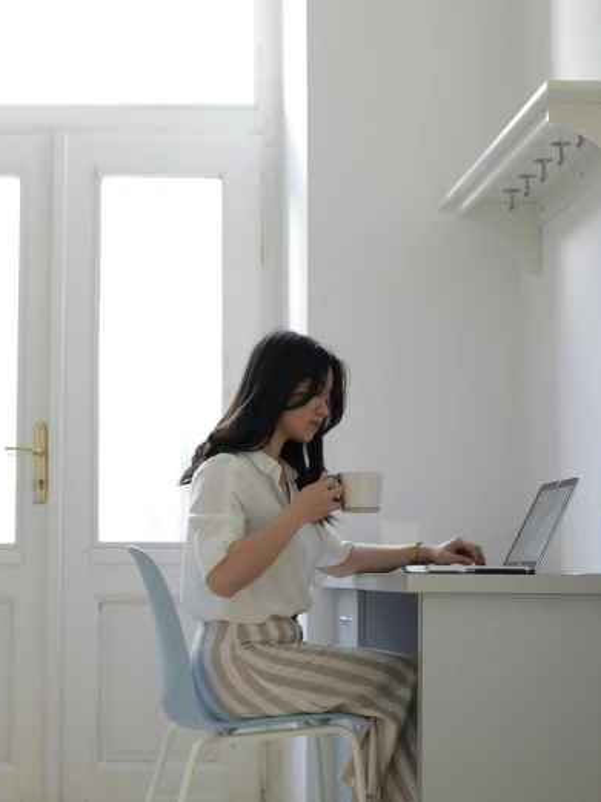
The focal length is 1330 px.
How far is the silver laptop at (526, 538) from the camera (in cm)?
265.0
